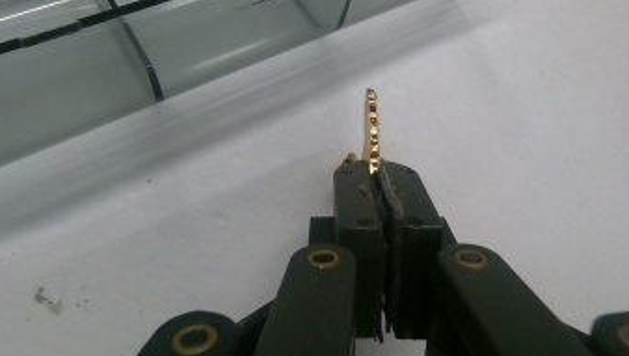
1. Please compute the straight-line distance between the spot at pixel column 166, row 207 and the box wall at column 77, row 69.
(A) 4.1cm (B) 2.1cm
(A)
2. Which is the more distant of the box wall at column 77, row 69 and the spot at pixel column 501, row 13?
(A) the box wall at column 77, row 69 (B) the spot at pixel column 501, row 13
(B)
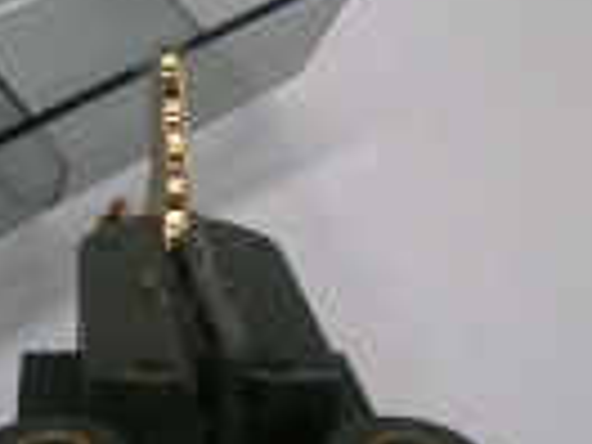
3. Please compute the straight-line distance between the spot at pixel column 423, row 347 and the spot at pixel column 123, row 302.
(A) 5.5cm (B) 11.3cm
(B)
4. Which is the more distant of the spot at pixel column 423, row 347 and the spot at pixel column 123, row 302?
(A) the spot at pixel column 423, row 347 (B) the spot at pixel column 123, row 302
(A)
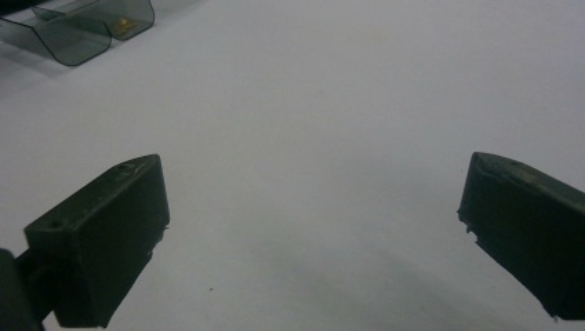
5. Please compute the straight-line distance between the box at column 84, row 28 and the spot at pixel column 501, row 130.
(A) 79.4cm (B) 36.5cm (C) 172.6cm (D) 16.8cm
(B)
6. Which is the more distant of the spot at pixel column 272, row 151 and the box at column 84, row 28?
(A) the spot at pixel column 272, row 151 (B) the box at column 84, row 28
(B)
